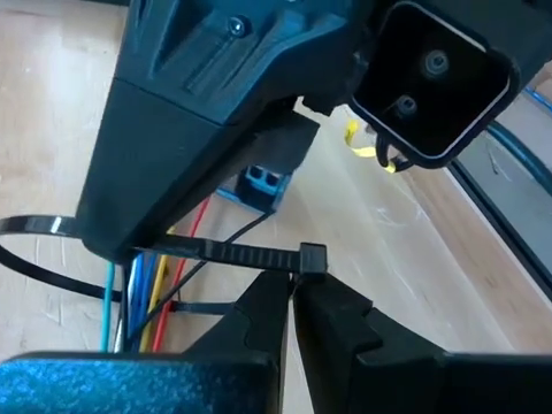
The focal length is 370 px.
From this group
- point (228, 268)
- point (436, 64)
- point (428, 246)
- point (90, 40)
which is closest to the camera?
point (436, 64)

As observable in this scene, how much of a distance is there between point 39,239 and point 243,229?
0.095 metres

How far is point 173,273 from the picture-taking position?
167mm

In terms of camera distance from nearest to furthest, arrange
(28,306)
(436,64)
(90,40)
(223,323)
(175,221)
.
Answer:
(223,323) < (175,221) < (436,64) < (28,306) < (90,40)

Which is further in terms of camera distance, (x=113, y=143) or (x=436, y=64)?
(x=436, y=64)

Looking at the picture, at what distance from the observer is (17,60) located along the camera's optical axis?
0.227 meters

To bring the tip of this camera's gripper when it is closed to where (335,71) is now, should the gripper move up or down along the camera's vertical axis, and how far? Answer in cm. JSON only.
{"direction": "up", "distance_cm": 5.7}

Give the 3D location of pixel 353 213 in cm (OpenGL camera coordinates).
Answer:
(4.7, -0.4, -23.3)

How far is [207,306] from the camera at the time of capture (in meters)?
0.163

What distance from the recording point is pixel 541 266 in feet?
0.843

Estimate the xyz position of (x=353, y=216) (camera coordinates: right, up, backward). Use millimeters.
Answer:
(47, -6, -231)

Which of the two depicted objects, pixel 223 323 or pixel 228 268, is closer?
pixel 223 323

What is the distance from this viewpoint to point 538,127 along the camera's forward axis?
7.248 feet

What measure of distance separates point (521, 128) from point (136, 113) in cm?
269.7

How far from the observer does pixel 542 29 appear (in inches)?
4.16

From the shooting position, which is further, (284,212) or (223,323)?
(284,212)

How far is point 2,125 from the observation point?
0.623ft

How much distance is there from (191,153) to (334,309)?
45 millimetres

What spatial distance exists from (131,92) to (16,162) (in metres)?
0.136

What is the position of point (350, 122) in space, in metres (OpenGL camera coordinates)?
(0.057, 0.065, -0.292)

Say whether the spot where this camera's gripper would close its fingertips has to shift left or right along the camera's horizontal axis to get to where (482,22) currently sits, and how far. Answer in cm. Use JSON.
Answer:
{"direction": "right", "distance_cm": 5.4}

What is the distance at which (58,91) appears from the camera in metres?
0.220

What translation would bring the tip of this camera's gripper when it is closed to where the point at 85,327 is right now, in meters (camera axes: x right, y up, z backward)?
(-0.078, -0.027, -0.031)

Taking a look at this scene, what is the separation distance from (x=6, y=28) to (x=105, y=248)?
0.853 ft

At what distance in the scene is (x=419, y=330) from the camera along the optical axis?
0.191 meters

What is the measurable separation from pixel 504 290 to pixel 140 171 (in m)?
0.232

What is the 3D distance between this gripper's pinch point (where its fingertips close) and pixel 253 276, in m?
0.074
